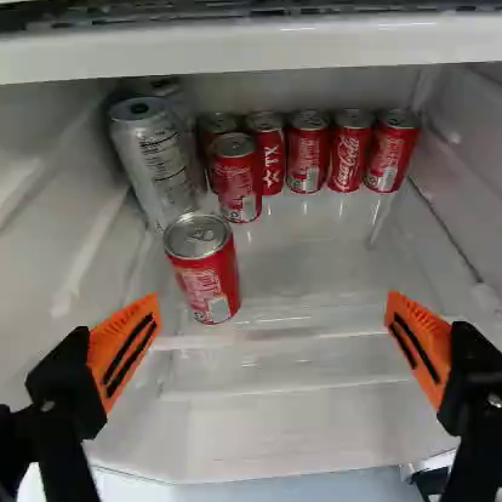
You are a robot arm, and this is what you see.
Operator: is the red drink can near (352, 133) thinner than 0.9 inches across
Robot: nope
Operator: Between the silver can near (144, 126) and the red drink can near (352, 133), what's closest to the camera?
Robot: The silver can, I think.
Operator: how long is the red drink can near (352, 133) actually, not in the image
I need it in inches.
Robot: That's around 4.4 inches.
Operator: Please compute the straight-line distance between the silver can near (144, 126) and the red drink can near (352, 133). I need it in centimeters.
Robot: About 23.8 centimeters.
